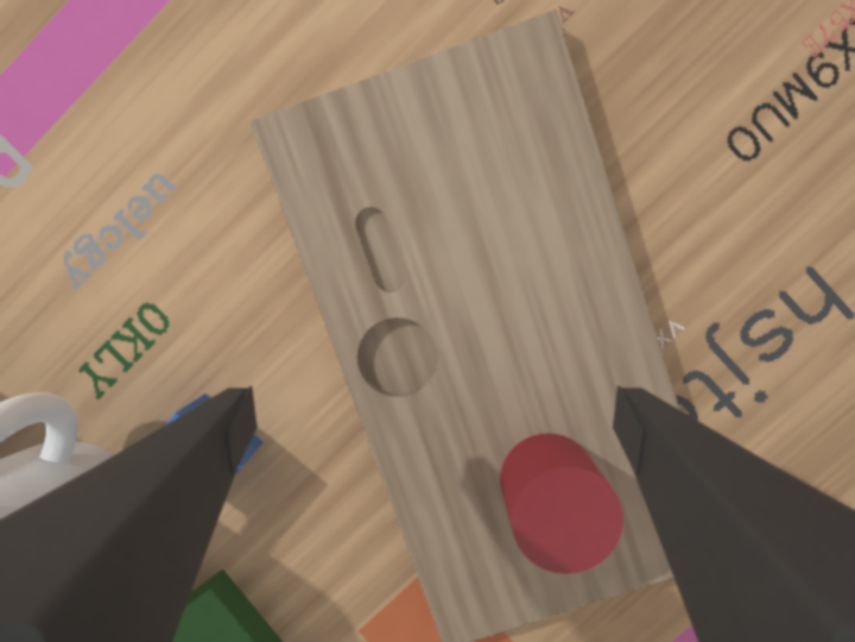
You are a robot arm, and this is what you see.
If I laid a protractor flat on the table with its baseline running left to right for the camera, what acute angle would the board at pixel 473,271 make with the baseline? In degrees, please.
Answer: 71
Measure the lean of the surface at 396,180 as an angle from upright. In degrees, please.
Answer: 90
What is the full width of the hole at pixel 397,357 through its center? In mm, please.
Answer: 30
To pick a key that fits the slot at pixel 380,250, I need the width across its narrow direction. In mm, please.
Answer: 12
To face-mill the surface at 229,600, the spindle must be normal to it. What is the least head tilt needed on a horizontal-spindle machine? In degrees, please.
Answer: 1
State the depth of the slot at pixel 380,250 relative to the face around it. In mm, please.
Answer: 4
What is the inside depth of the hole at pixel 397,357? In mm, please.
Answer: 7
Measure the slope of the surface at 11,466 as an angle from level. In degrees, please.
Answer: 88
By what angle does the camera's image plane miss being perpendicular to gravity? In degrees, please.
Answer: 7
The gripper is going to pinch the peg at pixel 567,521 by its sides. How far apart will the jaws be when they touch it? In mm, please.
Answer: 36
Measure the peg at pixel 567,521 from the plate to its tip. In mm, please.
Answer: 37
